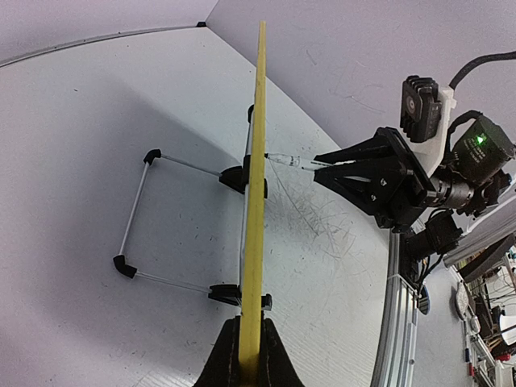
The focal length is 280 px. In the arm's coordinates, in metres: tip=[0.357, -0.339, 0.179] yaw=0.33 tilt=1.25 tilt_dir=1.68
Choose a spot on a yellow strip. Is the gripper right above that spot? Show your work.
Yellow strip: at (253, 255)
Where the gripper would land: (145, 356)
Error right in the image ≈ -0.013 m (measured parallel to the ground, though from here the point appears right of the landing spot)
Error up in the image ≈ 0.017 m
Image right, in the arm's axes = (cos(yaw), sin(yaw)) = (cos(0.33), sin(0.33)) = (0.946, 0.324)
Image up, in the arm's axes = (-sin(yaw), cos(yaw)) = (-0.324, 0.946)
Move = error right × image right + error up × image up = -0.013 × (0.946, 0.324) + 0.017 × (-0.324, 0.946) = (-0.018, 0.012) m
New position = tip + move = (0.357, -0.339) + (-0.018, 0.012) = (0.339, -0.327) m
Length of the move = √((-0.018)² + 0.012²) = 0.022 m
Lined up (within 0.02 m)? 0.022 ≥ 0.02, so no
